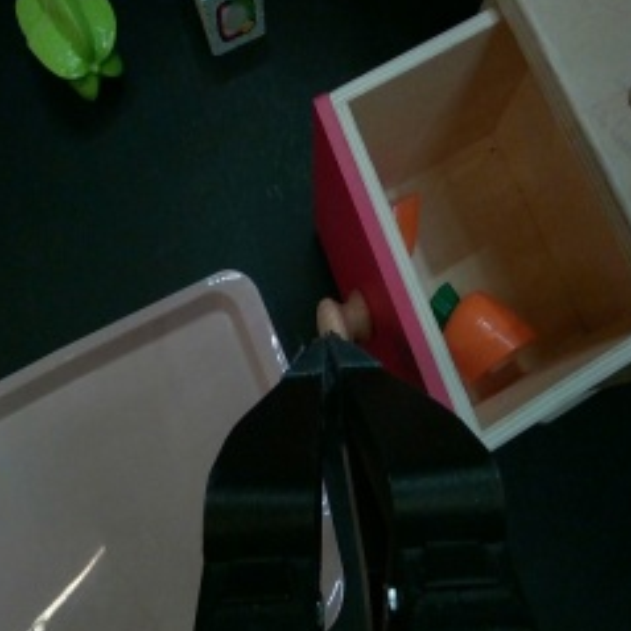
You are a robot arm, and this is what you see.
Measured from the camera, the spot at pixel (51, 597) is 19 cm away.
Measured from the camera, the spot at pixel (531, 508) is 21 cm away.
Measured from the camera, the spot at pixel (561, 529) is 21 cm away.
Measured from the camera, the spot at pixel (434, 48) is 15 cm away.
